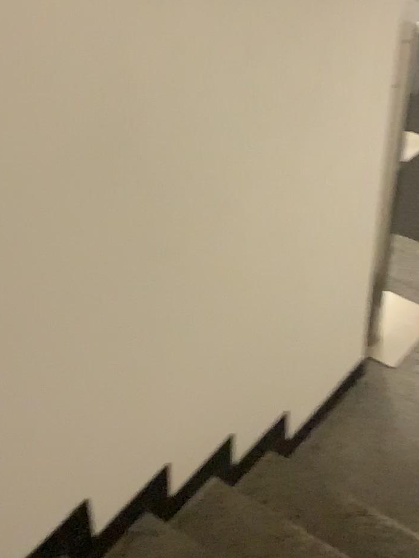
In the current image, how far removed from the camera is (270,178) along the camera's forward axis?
8.11 ft

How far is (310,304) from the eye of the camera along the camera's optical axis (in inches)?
119

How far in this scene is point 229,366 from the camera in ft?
8.99

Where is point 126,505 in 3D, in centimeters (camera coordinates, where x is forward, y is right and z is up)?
(244, -21, -57)

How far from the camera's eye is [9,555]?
2.15 metres

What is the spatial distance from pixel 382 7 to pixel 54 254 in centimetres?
120

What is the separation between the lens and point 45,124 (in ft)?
5.61

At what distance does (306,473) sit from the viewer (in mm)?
3175

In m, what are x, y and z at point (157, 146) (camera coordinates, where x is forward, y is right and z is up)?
(2.01, -0.11, 0.28)

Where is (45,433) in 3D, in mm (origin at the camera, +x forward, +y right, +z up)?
(2095, -352, -332)

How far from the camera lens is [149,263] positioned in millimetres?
2174

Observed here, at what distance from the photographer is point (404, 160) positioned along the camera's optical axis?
4903mm

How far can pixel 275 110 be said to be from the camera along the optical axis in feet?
7.73

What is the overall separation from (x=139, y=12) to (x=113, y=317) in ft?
2.27
